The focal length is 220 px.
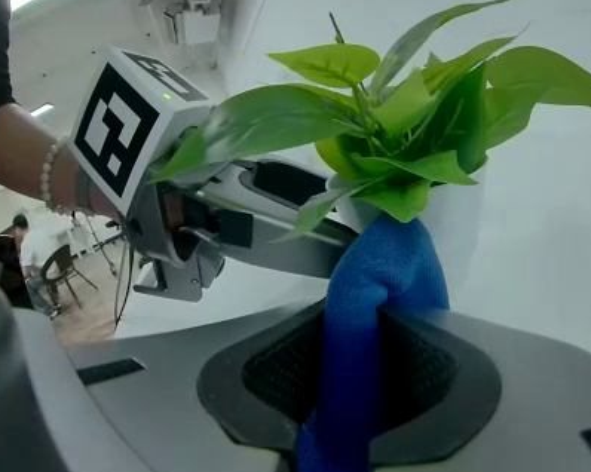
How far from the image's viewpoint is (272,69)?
181.6cm

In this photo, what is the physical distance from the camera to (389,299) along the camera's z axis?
8.9 centimetres

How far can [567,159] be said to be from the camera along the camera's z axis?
0.907 ft

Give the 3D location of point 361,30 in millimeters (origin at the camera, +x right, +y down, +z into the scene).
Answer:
(236, -892, 699)

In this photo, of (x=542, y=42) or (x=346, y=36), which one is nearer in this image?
(x=542, y=42)

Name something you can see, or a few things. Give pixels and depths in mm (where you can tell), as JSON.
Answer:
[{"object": "cloth", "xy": [367, 290], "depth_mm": 86}, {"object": "lowest leaves", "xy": [400, 125]}]

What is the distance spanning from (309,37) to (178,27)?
9.476 feet

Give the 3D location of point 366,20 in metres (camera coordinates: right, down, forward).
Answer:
(0.241, -0.907, 0.648)

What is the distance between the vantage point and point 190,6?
1.994 metres

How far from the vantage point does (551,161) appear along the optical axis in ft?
1.047

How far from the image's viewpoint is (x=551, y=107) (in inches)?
10.13

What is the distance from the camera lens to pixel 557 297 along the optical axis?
426 mm

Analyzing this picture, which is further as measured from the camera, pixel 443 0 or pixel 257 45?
pixel 257 45

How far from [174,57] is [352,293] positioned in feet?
18.732

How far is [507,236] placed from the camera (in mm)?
547

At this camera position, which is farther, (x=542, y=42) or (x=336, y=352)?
(x=542, y=42)

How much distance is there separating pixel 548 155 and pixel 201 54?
588.8 centimetres

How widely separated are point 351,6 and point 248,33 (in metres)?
2.028
